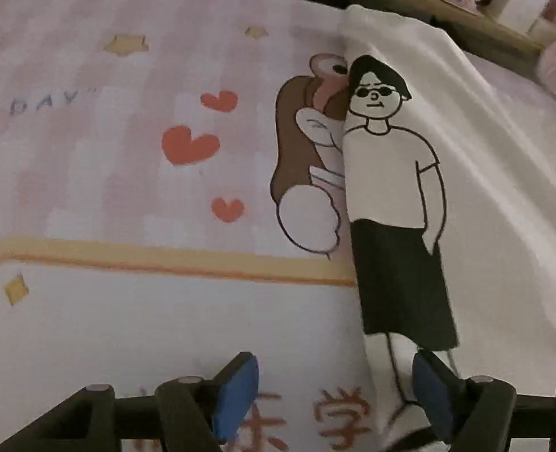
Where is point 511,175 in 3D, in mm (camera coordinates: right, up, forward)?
(156, 37, 253)

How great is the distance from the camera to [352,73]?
10.95 inches

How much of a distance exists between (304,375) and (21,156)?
0.187m

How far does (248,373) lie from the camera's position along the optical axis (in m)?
0.127

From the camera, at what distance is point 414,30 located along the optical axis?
0.308 m

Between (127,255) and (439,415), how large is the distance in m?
0.142

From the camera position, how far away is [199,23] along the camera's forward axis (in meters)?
0.321

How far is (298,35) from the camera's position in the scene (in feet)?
1.120

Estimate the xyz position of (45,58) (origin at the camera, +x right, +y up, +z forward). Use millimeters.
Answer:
(-173, 123, 257)

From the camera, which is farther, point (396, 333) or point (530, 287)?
point (530, 287)

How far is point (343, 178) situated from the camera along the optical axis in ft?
0.790

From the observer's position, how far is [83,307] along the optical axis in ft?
0.528

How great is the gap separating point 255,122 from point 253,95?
28 mm

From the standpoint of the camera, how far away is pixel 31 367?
0.140 m

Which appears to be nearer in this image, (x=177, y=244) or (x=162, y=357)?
(x=162, y=357)

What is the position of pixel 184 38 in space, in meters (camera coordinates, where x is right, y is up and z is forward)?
(-0.076, 0.145, 0.300)

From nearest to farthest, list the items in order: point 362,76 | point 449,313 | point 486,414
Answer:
1. point 486,414
2. point 449,313
3. point 362,76

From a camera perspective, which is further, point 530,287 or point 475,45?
point 475,45

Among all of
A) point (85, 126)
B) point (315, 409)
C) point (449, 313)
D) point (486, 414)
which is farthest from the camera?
point (85, 126)

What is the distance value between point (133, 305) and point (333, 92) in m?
0.207

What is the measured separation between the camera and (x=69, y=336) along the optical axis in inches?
5.99

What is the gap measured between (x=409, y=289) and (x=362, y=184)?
6.9cm
